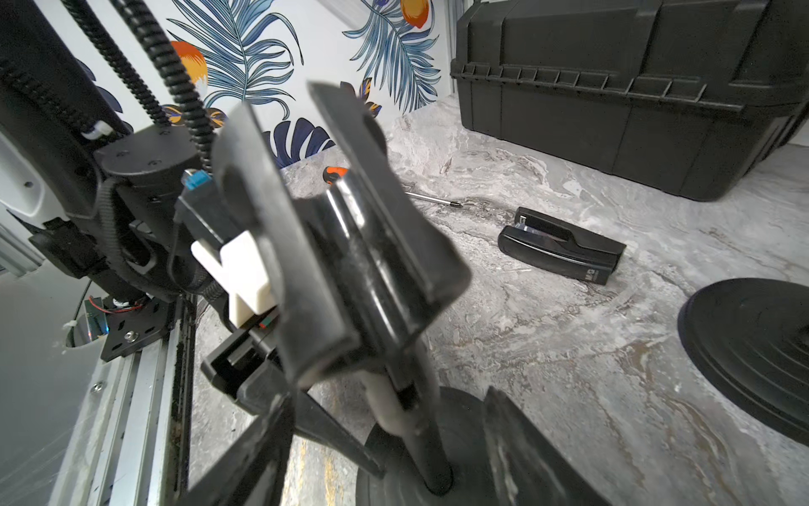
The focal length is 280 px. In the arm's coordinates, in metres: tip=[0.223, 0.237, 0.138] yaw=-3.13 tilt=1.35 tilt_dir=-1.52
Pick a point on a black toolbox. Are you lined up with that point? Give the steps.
Black toolbox: at (661, 92)
Where the gripper would land if it went straight down: (427, 496)
Gap right in the image: about 0.267 m
Gap up in the image: about 0.267 m
Image right, in the arm's axes = (cos(yaw), sin(yaw)) = (cos(-3.13), sin(-3.13)) = (-1.000, -0.012)
Image up, in the arm's axes = (-sin(yaw), cos(yaw)) = (0.012, -1.000)
Move = gap right * image right + gap up * image up = 0.267 * (-1.000, -0.012) + 0.267 * (0.012, -1.000) = (-0.264, -0.270) m
New position = tip + move = (0.223, 0.237) + (-0.264, -0.270) = (-0.041, -0.033) m
Length of the move = sqrt((-0.264)^2 + (-0.270)^2) = 0.378 m
Lined up (within 0.02 m)? 0.378 >= 0.02, so no
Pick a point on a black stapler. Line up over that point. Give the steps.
Black stapler: at (543, 241)
Where the gripper would land if it went straight down: (427, 496)
Gap right in the image: about 0.132 m
Gap up in the image: about 0.178 m
Image right, in the arm's axes = (cos(yaw), sin(yaw)) = (cos(-3.13), sin(-3.13)) = (-1.000, -0.012)
Image up, in the arm's axes = (-sin(yaw), cos(yaw)) = (0.012, -1.000)
Move = gap right * image right + gap up * image up = 0.132 * (-1.000, -0.012) + 0.178 * (0.012, -1.000) = (-0.130, -0.180) m
New position = tip + move = (0.223, 0.237) + (-0.130, -0.180) = (0.093, 0.057) m
Length of the move = sqrt((-0.130)^2 + (-0.180)^2) = 0.222 m
Lined up already (within 0.02 m)? 0.222 >= 0.02, so no
